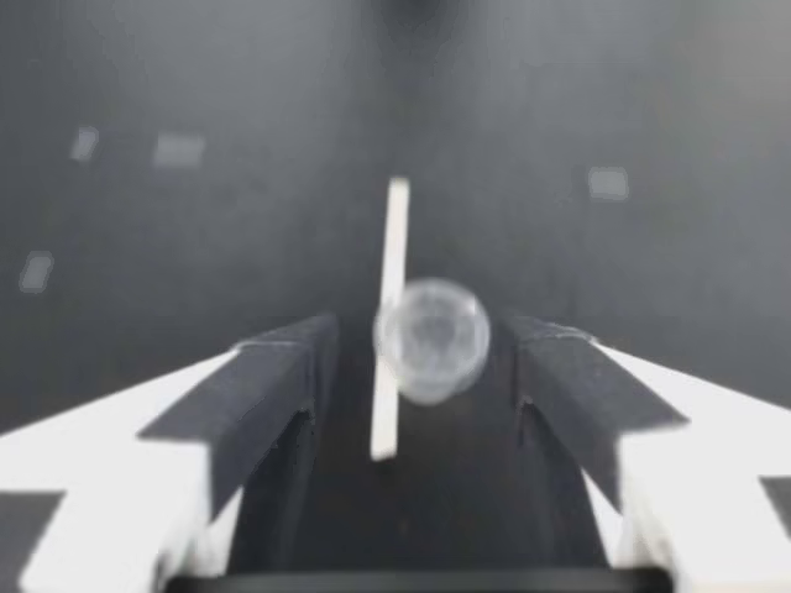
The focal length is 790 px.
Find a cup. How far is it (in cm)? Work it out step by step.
Location: (431, 337)
Edges: (405, 285), (464, 390)
Apparent span = sqrt((464 - 405)^2 + (390 - 285)^2) = 120 px
Actual span ≈ 4.8 cm
Distance from the camera = focal length * actual span / apparent span = 790 * 4.8 / 120 = 31.6 cm
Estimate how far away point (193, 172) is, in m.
0.38
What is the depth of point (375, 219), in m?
0.36
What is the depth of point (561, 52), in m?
0.44
